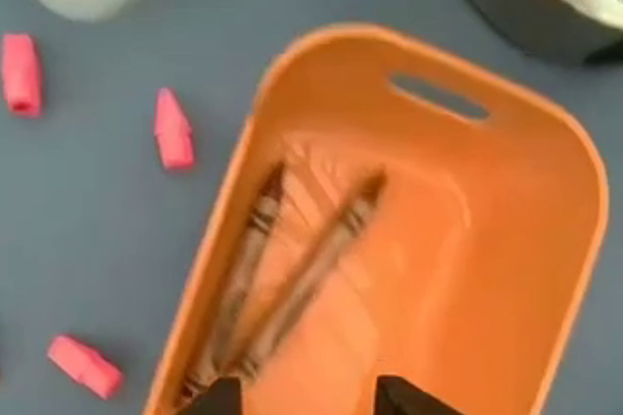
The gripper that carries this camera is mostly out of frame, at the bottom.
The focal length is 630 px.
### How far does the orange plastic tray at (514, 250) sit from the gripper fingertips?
It's 13 centimetres.

